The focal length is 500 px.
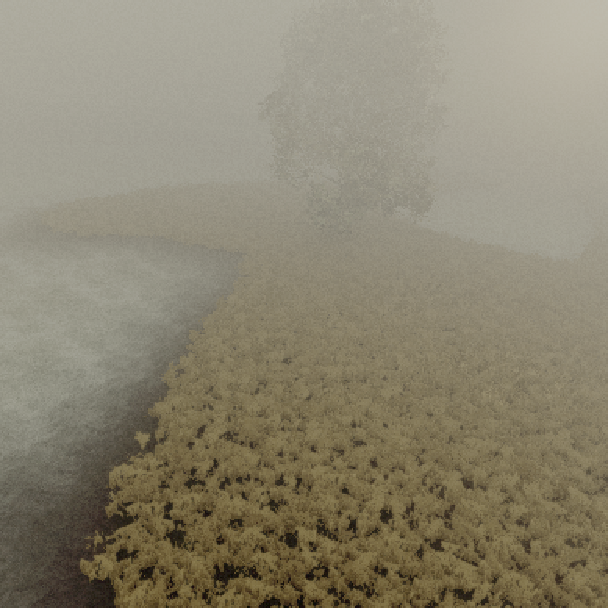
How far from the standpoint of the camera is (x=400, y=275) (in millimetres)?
32477

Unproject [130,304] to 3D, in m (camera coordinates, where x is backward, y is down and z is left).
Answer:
(-24.76, -0.04, 8.93)

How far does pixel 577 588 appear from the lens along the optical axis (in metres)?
12.8

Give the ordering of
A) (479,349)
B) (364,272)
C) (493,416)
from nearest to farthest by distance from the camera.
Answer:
(493,416), (479,349), (364,272)

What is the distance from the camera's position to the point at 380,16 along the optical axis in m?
33.7

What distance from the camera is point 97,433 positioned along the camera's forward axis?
612 inches

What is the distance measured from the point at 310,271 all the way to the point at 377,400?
1426 cm

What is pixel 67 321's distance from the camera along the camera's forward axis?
22357mm

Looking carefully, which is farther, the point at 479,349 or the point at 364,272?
the point at 364,272

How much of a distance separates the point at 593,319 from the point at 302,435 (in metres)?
20.2

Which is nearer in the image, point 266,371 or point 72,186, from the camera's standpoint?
point 266,371

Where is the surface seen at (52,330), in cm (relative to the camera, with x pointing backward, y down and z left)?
(-2140, 117, 1133)

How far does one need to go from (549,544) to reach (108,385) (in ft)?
47.6

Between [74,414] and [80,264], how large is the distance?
1523cm

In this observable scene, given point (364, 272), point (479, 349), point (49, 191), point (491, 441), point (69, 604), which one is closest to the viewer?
point (69, 604)

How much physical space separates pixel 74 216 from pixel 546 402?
33400 millimetres

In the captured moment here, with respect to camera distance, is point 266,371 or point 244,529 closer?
point 244,529

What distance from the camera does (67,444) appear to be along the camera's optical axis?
1492 cm

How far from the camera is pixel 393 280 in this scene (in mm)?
30516
